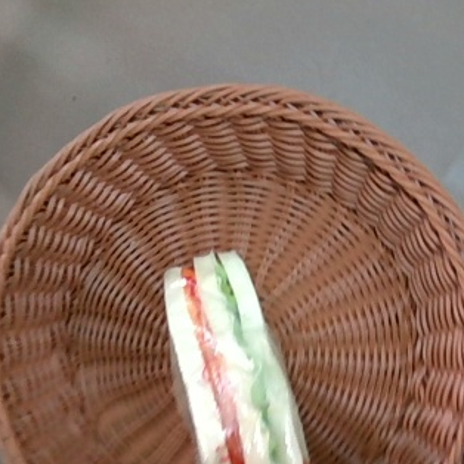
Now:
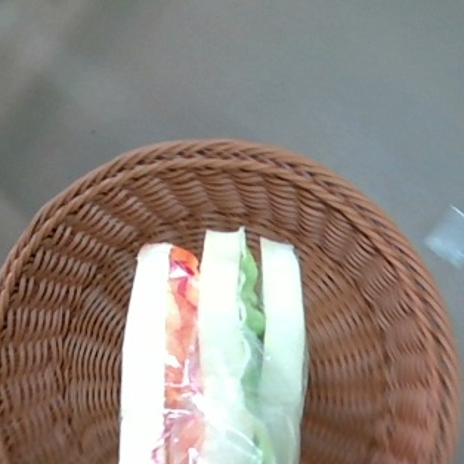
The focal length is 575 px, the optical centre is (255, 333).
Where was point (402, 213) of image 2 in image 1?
[414, 151]
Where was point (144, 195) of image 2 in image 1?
[139, 157]
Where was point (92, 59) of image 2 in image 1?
[64, 20]
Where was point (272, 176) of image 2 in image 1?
[277, 119]
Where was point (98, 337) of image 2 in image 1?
[103, 317]
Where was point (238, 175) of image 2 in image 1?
[240, 122]
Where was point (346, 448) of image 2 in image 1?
[380, 405]
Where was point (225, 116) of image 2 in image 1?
[214, 66]
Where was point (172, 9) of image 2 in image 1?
out of view
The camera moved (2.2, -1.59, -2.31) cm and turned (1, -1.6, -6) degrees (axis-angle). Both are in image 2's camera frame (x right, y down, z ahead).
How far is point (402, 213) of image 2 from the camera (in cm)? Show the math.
Same point in image 1: (414, 151)
Lens distortion: small
With the camera's turn undone = (414, 151) rotated by (-1, 1.6, 6) degrees = (448, 179)
Parallax in x = 448 − 402 = 46 px
Pixels from centre = 448 − 255 = 193 px
Depth = (focal length × move right − pixels from centre × move ahead) / parallax = (575 × 2.2 − 193 × (-2.31)) / 46 = (1265 − (-445.83)) / 46 = 1710.83 / 46 = 37.2 cm
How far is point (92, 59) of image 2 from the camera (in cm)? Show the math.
Same point in image 1: (64, 20)
Lens distortion: small
With the camera's turn undone = (64, 20) rotated by (-1, 1.6, 6) degrees = (116, 18)
Parallax in y = 18 − 59 = -41 px
Pixels from centre = 18 − 333 = -315 px
Depth = (focal length × move down − pixels from centre × move ahead) / parallax = (575 × (-1.59) − (-315) × (-2.31)) / (-41) = (-914.25 − 727.65) / (-41) = -1641.9 / (-41) = 40.0 cm
